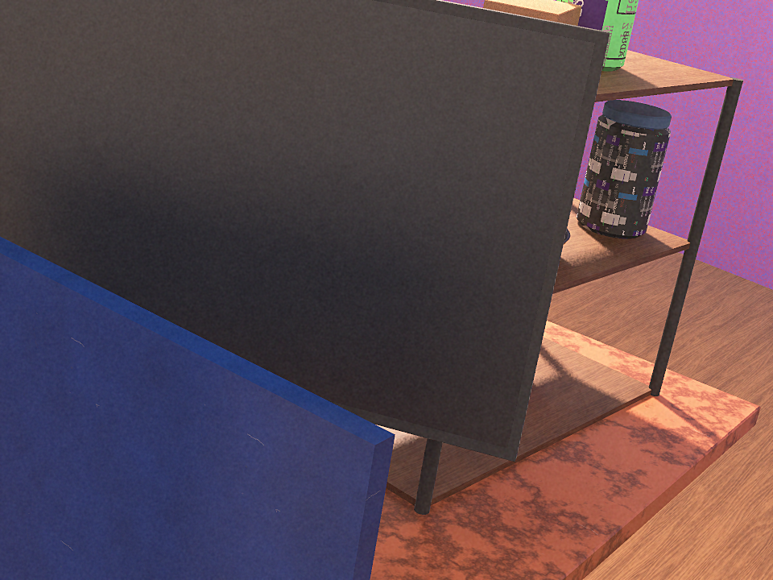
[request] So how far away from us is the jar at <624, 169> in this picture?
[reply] 1322 mm
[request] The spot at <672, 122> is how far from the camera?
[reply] 4503 mm
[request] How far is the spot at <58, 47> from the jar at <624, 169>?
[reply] 657 mm
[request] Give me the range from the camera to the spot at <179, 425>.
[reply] 761 mm
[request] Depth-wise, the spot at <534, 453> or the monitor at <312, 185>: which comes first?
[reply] the monitor at <312, 185>
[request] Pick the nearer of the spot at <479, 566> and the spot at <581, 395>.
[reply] the spot at <479, 566>
